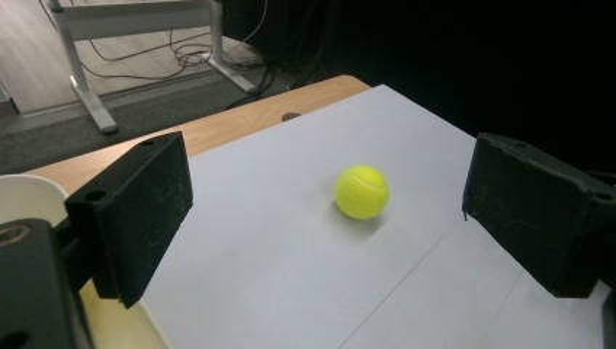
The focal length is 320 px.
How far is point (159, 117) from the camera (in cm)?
160.3
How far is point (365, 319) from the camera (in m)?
0.307
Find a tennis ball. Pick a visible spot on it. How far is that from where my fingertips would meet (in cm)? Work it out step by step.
Where the fingertips would meet: at (321, 160), depth ≈ 10.8 cm
Tennis ball: at (362, 188), depth ≈ 36.3 cm
Ahead = object depth − fingertip depth = 36.3 − 10.8 = 25.5 cm
Right of the fingertips ≈ 5.8 cm
Down from the fingertips ≈ 2.0 cm
Total distance = √(ahead² + right² + down²) = √(25.5² + 5.8² + 2.0²) = 26.2 cm
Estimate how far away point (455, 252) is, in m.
0.392
